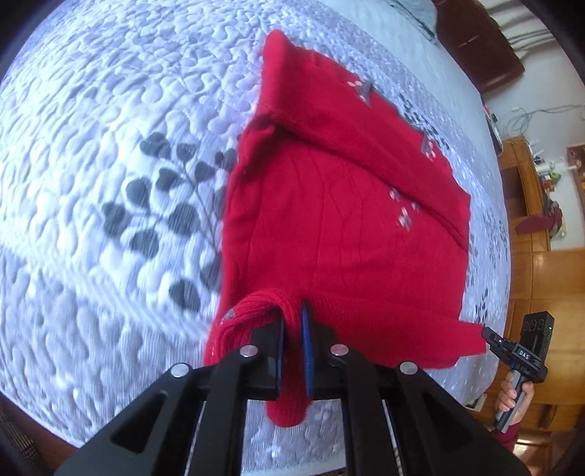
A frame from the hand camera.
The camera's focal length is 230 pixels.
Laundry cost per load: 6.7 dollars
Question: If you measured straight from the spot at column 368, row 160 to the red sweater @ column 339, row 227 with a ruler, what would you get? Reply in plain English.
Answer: Estimated: 0.096 meters.

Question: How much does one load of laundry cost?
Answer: One load of laundry costs 6.7 dollars.

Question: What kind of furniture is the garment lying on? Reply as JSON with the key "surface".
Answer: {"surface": "bed"}

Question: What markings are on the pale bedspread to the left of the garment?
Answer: It has a cluster of dark grey, leaf-like or petal-like spots.

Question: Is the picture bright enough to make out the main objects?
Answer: Yes, it's bright enough

